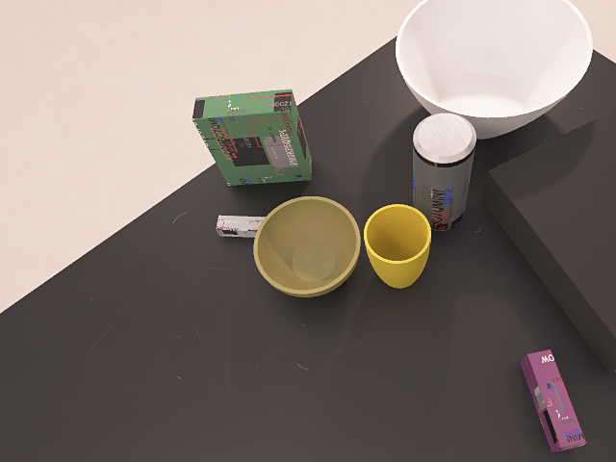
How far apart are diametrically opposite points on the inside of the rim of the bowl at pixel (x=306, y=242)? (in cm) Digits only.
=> 9.9
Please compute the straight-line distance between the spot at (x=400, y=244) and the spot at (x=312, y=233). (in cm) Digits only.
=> 9.6
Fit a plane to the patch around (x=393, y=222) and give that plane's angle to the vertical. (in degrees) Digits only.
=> 3
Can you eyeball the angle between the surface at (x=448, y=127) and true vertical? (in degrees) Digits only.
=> 90
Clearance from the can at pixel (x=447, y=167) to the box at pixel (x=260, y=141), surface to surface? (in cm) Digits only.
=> 12.1
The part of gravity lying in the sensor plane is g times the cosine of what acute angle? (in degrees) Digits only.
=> 61
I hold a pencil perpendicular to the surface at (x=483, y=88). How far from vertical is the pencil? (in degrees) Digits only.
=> 0
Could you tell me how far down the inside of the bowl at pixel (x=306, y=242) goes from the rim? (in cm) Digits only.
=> 4.5
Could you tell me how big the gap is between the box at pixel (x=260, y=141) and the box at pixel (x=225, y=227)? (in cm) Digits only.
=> 4.8
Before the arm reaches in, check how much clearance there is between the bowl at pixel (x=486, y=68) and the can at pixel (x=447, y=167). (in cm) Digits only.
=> 2.4
